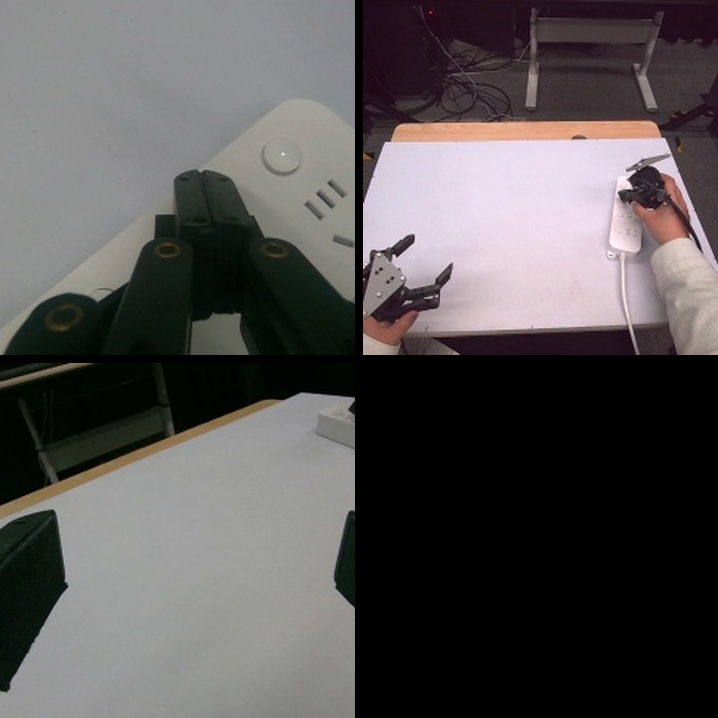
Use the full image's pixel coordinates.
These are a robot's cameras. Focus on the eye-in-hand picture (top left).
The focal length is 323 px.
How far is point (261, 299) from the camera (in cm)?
6.1
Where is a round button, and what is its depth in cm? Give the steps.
Position in the image: (283, 156)
Opposite edges: (267, 142), (294, 170)
Apparent span = √((294 − 267)² + (170 − 142)²) = 39 px
Actual span ≈ 1.5 cm
Distance = focal length × actual span / apparent span = 323 × 1.5 / 39 = 12.4 cm
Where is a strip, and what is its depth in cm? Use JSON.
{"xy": [327, 197], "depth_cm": 11.6}
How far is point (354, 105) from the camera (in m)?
0.17
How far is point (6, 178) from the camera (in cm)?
14.8
